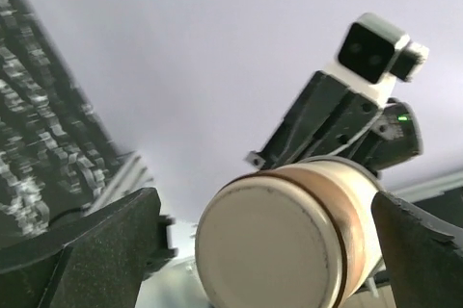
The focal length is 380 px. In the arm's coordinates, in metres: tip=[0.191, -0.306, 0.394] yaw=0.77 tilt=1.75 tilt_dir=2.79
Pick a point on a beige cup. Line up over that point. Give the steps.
Beige cup: at (288, 245)
Spot straight below the gripper: (264, 199)
Offset right in the image ~ 0.016 m
Offset up in the image ~ -0.012 m
Image right, in the arm's axes = (cos(yaw), sin(yaw)) = (cos(0.77), sin(0.77)) = (0.718, 0.696)
Image up, in the arm's axes = (-sin(yaw), cos(yaw)) = (-0.696, 0.718)
Move = offset right * image right + offset up * image up = 0.016 * (0.718, 0.696) + (-0.012) * (-0.696, 0.718) = (0.020, 0.003) m
Target = tip + move = (0.191, -0.306) + (0.020, 0.003) = (0.211, -0.303) m
Distance to move = sqrt(0.020**2 + 0.003**2) = 0.02022 m
Already lined up (within 0.02 m)? 0.02022 >= 0.02, so no
